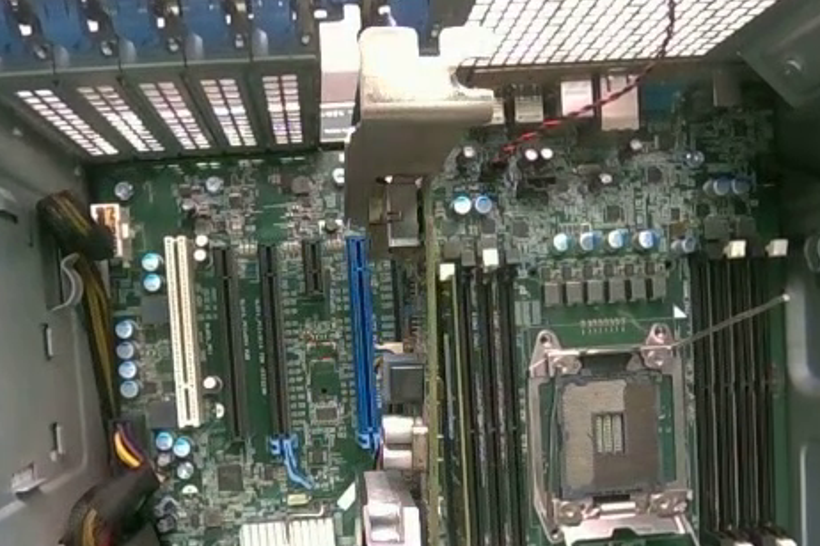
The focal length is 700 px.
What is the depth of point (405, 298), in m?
0.327
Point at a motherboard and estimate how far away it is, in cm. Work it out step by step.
Position in the image: (593, 245)
Edges: (128, 422), (781, 380)
Span in the image = sqrt((781 - 128)**2 + (422 - 380)**2) = 654 px
Real span ~ 31.2 cm
Distance = focal length * real span / span in the image = 700 * 31.2 / 654 = 33.4 cm
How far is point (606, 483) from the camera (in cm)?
33.5
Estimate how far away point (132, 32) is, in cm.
20.6
